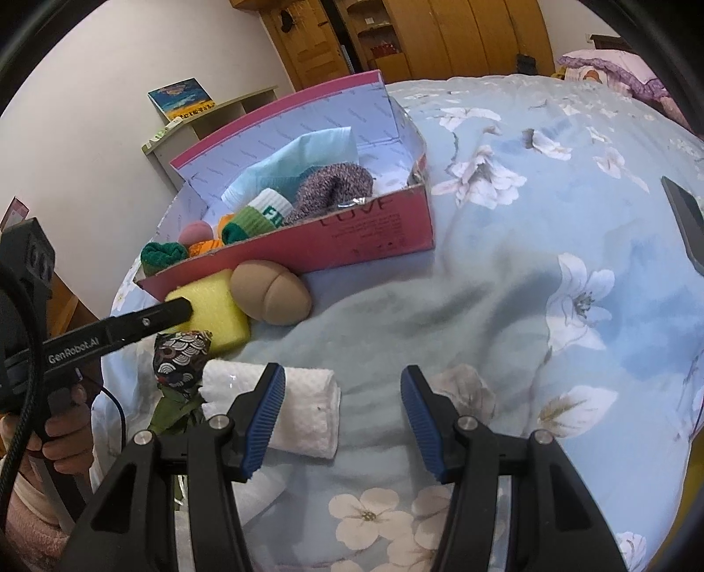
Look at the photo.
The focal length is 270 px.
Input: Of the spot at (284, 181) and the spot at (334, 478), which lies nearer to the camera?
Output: The spot at (334, 478) sits closer.
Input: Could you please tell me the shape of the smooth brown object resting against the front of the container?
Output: It is rounded, rather like an egg, with a groove across its surface.
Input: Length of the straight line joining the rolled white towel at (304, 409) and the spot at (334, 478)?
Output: I'd say 4.3cm.
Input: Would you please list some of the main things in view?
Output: Open box, rolled socks, yellow sponge, white cloth, floral bedding, gripper.
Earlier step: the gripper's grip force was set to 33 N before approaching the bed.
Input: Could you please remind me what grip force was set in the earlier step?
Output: The grip force was set to 33 N.
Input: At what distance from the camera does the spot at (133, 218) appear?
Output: I'd estimate 111.9cm.
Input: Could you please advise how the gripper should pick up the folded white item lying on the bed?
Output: Pinch it gently across its sides.
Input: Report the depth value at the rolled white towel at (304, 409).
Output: Its depth is about 11.8cm.
